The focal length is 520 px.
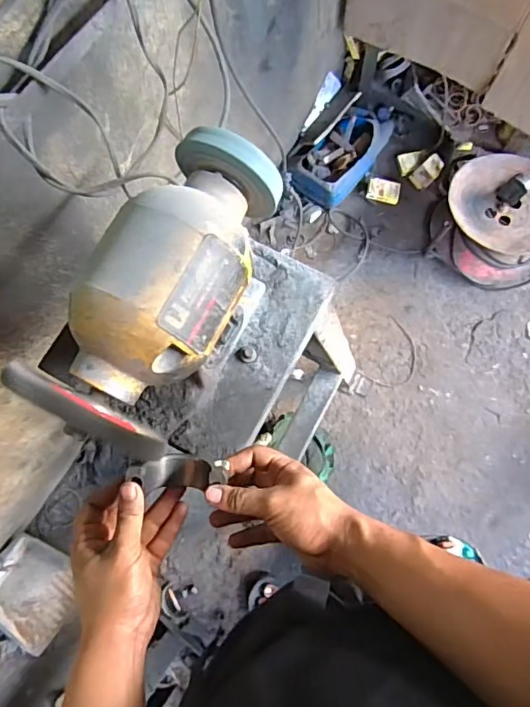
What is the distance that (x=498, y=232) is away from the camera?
50.42 inches

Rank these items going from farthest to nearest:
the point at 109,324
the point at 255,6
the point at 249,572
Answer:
the point at 249,572, the point at 255,6, the point at 109,324

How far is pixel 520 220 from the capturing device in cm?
129.6

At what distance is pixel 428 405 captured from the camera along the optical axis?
4.423 ft

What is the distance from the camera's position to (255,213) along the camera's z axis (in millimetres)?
511

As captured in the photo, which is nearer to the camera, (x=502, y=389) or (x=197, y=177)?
(x=197, y=177)

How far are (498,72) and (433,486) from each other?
0.969 m

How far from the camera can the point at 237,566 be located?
1302 mm

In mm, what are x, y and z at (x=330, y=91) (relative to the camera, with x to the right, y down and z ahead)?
(188, -752, 1466)

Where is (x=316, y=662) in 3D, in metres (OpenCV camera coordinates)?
(0.034, 0.207, 0.359)

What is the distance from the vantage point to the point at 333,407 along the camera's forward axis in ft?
4.487

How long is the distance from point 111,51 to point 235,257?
486 millimetres

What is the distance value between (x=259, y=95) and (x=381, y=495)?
3.249 feet

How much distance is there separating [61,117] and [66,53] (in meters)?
0.131

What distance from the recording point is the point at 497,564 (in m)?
1.273

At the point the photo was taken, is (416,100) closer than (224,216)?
No

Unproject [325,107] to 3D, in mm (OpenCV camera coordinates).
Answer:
(175, -714, 1484)

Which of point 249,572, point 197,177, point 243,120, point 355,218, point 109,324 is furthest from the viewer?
point 355,218

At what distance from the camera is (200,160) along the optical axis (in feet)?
1.623

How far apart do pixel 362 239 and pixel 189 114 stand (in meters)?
0.647

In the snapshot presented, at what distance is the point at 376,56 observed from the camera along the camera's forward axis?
4.253 feet

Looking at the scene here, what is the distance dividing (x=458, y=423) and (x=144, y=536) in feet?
3.435

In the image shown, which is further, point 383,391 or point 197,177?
point 383,391
